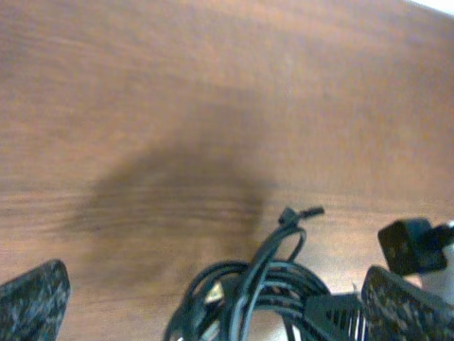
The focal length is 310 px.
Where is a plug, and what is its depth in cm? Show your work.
Position in the image: (413, 259)
Endpoints: (402, 220), (420, 273)
Size in pixels = √((420 - 402)² + (273 - 220)²) = 56 px
Physical size ≈ 3.9 cm
Depth = focal length · physical size / size in pixels = 310 · 3.9 / 56 = 21.6 cm
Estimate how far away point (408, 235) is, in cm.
22.8
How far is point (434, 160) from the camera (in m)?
0.481
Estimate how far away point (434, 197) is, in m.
0.458
